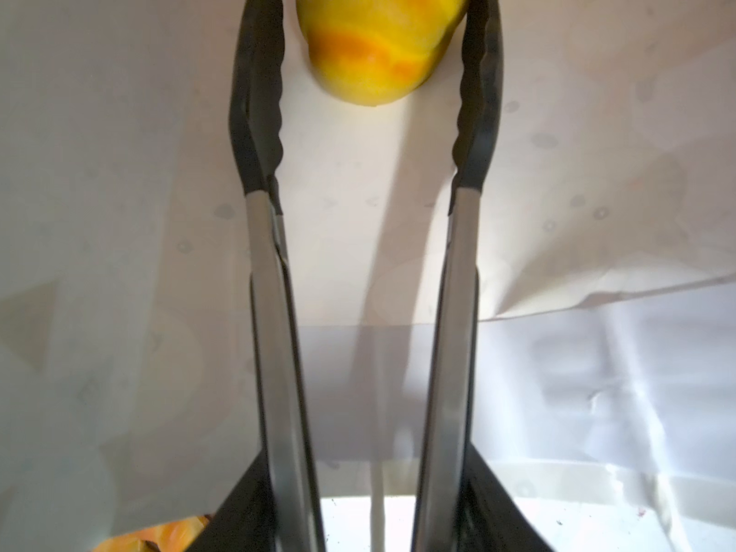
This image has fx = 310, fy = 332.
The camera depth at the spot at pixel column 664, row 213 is 6.0 inches.
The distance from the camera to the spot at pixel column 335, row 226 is 7.5 inches.
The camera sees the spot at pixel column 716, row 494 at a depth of 6.7 inches.
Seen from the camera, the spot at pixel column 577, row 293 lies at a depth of 6.6 inches.
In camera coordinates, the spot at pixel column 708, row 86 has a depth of 5.6 inches.
